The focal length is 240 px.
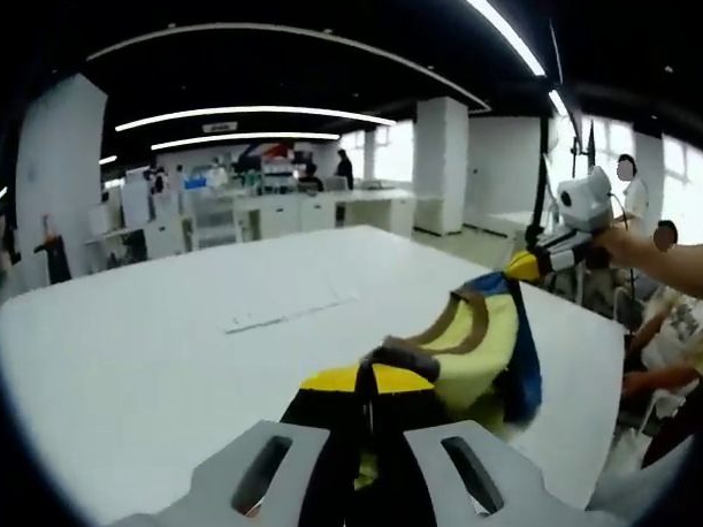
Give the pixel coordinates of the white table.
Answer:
(159, 337)

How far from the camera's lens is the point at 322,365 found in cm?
34.4

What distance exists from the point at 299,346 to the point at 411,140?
5431mm

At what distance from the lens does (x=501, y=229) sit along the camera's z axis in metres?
4.097

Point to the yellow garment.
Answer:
(488, 340)

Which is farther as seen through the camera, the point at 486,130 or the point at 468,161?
the point at 468,161

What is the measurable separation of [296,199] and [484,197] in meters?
3.759

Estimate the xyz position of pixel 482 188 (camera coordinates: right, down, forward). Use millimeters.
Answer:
(2611, -1516, 4221)

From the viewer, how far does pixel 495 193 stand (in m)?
4.010

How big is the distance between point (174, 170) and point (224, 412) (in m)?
6.488

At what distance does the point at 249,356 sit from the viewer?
13.90 inches

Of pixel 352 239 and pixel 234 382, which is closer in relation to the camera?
pixel 234 382

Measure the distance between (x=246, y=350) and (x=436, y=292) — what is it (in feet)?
1.437

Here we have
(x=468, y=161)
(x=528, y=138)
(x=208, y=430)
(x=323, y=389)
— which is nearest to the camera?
(x=323, y=389)

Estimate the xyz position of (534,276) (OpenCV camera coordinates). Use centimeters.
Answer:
(22.7, 1.7, 24.2)

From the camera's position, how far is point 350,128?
599.9 centimetres

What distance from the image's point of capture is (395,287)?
0.597 m

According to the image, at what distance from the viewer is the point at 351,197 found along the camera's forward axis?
9.340 feet

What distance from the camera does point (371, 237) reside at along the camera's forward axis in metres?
1.049
